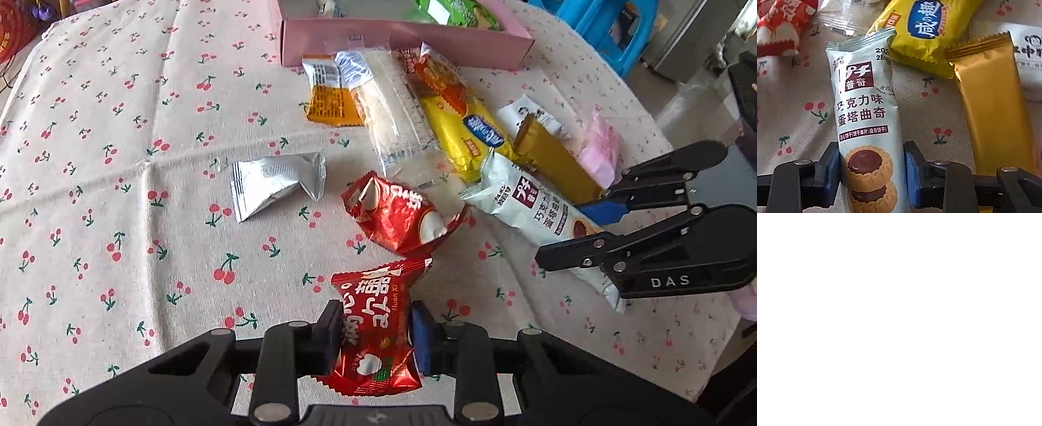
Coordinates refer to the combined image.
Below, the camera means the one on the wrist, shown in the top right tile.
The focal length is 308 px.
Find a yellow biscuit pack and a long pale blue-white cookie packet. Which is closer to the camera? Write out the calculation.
Yellow biscuit pack: at (930, 21), depth ≈ 18.5 cm
Long pale blue-white cookie packet: at (865, 120), depth ≈ 13.1 cm
Depths: 13.1 < 18.5
Answer: long pale blue-white cookie packet
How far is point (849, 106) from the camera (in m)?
0.136
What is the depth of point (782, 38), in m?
0.183
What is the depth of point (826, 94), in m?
0.192
